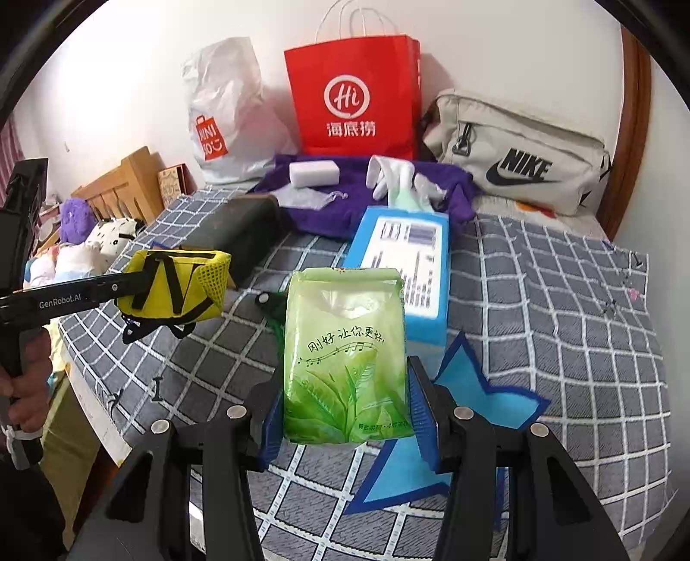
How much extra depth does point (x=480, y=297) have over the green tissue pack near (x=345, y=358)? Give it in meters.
About 0.151 metres.
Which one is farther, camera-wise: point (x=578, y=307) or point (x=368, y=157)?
Point (x=368, y=157).
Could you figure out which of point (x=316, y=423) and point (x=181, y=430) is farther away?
Point (x=316, y=423).
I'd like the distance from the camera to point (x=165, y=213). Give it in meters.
About 0.462 metres.
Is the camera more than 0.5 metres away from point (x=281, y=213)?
No.
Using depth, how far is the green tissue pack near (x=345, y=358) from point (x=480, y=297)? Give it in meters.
About 0.203 metres.
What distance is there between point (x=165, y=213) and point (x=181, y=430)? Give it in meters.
About 0.576 metres.
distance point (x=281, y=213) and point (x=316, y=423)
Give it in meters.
About 0.298 metres.
